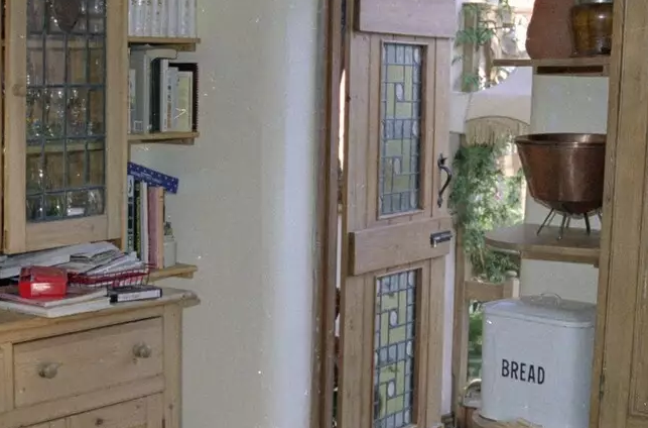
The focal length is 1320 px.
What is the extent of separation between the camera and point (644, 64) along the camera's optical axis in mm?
2822

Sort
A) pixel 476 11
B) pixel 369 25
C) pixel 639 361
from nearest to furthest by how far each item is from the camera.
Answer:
pixel 639 361 → pixel 369 25 → pixel 476 11

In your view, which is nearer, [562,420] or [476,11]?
[562,420]

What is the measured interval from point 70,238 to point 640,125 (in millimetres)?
1647

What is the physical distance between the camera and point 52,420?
11.5 feet

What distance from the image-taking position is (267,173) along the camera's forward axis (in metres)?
4.11

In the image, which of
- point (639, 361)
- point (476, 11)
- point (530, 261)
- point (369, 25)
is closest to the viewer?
point (639, 361)

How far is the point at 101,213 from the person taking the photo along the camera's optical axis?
382 centimetres

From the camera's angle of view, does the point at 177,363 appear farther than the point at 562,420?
Yes

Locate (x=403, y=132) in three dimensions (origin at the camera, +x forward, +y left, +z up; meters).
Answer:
(4.61, -0.27, 0.27)

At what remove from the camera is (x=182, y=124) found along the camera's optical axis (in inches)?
163

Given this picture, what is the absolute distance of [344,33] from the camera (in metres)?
4.25

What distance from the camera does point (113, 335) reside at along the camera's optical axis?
12.1 ft

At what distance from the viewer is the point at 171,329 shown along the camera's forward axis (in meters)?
3.87

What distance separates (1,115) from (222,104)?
0.87 metres

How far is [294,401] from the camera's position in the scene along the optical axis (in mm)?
4234

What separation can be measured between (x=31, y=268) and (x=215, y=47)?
1.00 metres

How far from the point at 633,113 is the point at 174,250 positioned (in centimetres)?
184

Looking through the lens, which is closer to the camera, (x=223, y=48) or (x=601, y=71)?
(x=601, y=71)

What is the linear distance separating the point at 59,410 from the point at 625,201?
1587 millimetres

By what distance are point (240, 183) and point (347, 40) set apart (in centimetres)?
56

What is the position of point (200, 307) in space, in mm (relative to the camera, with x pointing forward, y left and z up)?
(4277, 401, -302)

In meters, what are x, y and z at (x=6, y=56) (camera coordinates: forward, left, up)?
(3.49, 0.85, 0.42)
